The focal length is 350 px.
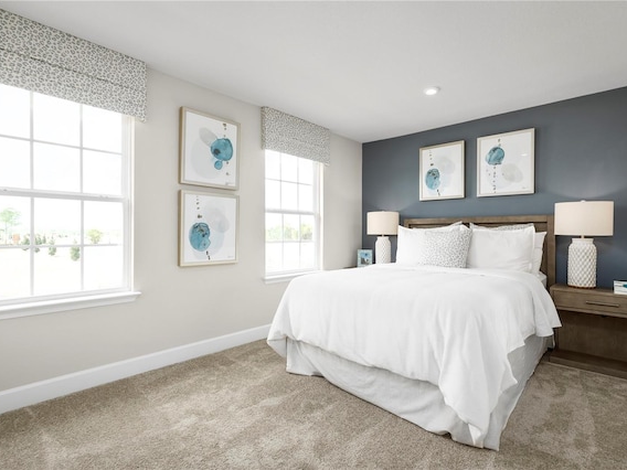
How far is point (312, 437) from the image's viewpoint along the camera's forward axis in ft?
6.25

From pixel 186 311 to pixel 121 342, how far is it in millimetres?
560

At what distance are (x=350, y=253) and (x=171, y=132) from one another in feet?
9.41

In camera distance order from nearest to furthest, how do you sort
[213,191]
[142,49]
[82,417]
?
[82,417], [142,49], [213,191]

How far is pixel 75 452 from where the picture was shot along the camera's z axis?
180 centimetres

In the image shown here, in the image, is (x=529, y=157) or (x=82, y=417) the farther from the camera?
(x=529, y=157)

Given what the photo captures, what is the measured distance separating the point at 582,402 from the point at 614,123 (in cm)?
252

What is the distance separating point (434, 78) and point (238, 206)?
217cm

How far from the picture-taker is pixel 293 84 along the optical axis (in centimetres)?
316

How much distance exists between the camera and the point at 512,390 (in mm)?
2164

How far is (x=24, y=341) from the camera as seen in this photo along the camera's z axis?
2308mm

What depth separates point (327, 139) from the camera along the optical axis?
445cm

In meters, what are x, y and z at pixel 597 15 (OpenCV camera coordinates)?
(1.75, -1.34, 2.08)

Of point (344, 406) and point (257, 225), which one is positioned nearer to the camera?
point (344, 406)

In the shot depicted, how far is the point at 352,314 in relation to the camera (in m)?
2.27

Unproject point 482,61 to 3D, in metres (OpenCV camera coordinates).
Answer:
(1.32, -1.35, 2.65)

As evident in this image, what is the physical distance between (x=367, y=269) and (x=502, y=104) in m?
2.24

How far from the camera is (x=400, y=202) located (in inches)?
185

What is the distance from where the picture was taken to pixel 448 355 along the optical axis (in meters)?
1.77

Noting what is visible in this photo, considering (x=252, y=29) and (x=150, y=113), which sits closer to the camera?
(x=252, y=29)

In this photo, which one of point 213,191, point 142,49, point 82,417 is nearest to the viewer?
point 82,417

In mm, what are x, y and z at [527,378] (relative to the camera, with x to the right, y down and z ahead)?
(1628, 1097, 2590)

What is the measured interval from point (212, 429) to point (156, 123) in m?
2.39
